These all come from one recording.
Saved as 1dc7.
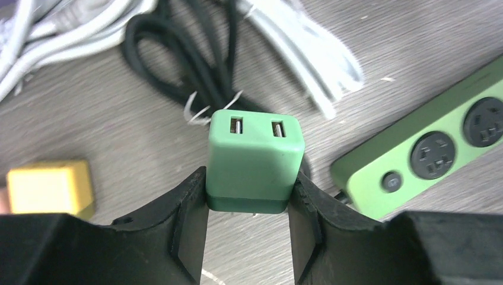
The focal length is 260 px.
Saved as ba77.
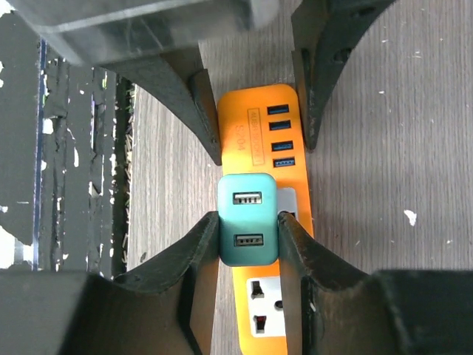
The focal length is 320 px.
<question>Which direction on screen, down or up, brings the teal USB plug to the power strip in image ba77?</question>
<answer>Up</answer>
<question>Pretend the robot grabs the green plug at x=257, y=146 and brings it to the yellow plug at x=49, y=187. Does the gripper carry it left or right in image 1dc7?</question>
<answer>Left</answer>
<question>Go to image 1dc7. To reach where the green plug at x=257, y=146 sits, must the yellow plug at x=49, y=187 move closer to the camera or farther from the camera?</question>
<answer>Closer</answer>
